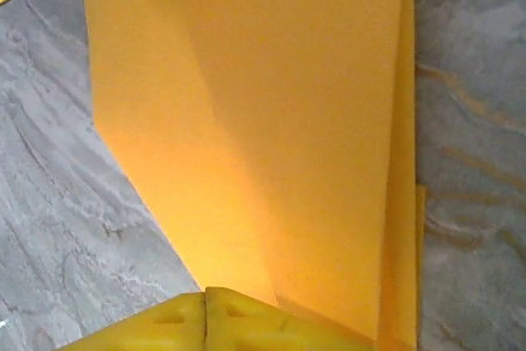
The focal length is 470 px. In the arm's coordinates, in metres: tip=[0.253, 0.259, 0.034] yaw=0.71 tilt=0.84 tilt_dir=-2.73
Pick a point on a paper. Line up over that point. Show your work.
Paper: pixel (296, 88)
Going straight down, the gripper lands at: (269, 277)
Offset right in the picture ≈ 0.008 m
Offset up in the picture ≈ 0.045 m
Picture right, in the arm's axes = (cos(yaw), sin(yaw)) = (cos(0.71), sin(0.71)) = (0.758, 0.652)
Picture up, in the arm's axes = (-sin(yaw), cos(yaw)) = (-0.652, 0.758)
Move = offset right × picture right + offset up × picture up = 0.008 × (0.758, 0.652) + 0.045 × (-0.652, 0.758) = (-0.023, 0.039) m
Goal = tip + move = (0.253, 0.259) + (-0.023, 0.039) = (0.230, 0.298) m
Length of the move = √((-0.023)² + 0.039²) = 0.045 m
Lined up before moving (within 0.02 m)? 0.045 ≥ 0.02, so no
